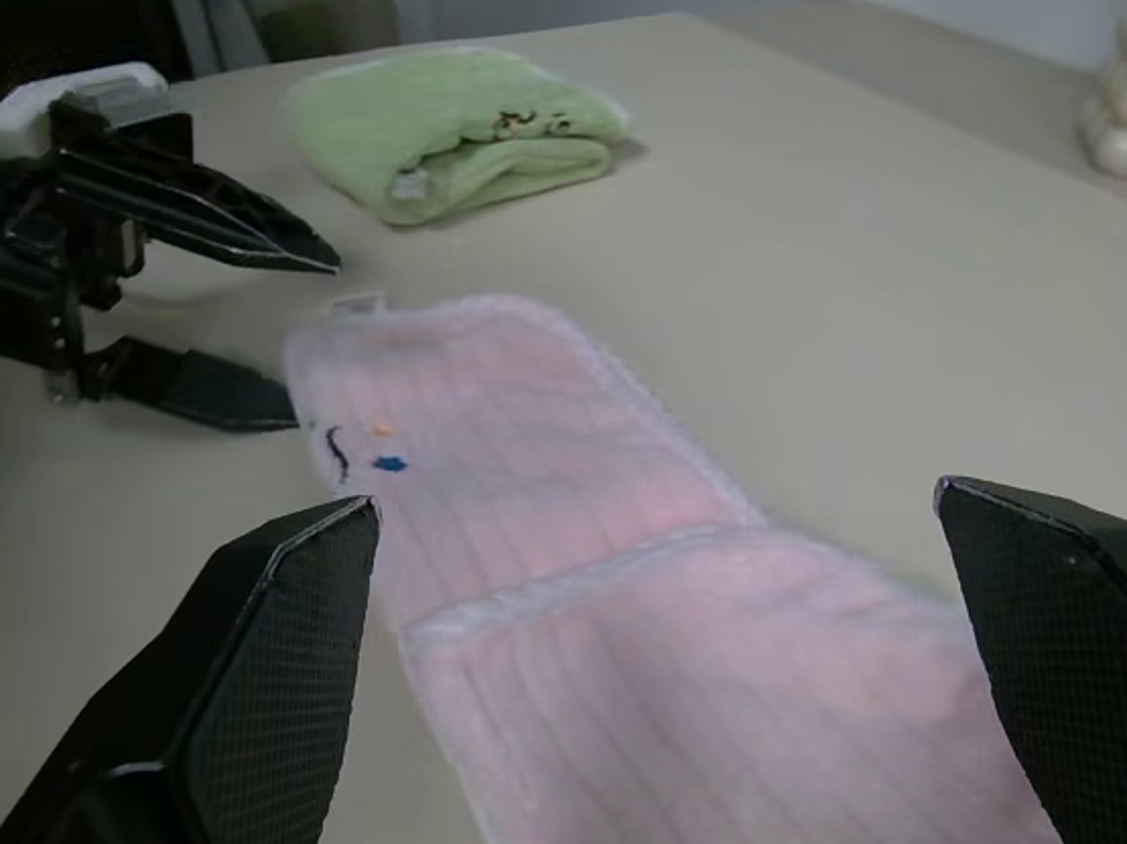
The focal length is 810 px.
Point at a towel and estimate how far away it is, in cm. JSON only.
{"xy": [423, 134], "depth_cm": 40.4}
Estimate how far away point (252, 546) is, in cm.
7.6
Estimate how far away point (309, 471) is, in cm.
27.4
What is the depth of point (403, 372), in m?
0.315
